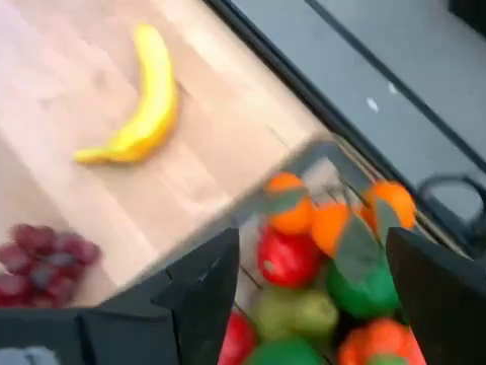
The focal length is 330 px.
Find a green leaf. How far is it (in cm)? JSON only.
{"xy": [358, 248], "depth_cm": 22.1}
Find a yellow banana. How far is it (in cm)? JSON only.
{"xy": [143, 133], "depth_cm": 33.6}
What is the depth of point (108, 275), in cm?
30.5
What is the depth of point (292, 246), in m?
0.254
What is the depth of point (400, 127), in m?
1.577
